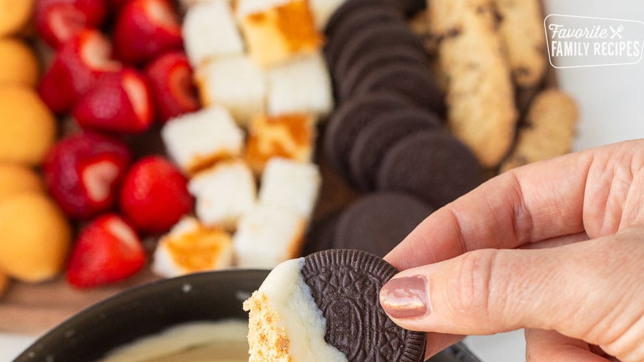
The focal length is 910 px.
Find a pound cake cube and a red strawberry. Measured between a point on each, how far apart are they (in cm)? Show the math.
Pound cake cube: at (192, 249), depth ≈ 33.3 cm
Red strawberry: at (84, 173), depth ≈ 33.9 cm
Offset in the image plane ≈ 5.0 cm
Depth offset = 33.9 - 33.3 = 0.6 cm
Straight-line distance = sqrt(offset in the image plane^2 + depth offset^2) = sqrt(5.0^2 + 0.6^2) = 5.0 cm
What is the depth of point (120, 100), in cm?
34.6
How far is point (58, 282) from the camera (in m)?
0.342
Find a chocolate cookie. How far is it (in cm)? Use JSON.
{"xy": [364, 320], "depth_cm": 24.0}
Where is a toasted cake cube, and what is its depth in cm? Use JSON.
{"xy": [203, 138], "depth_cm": 34.9}
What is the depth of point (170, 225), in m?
0.349
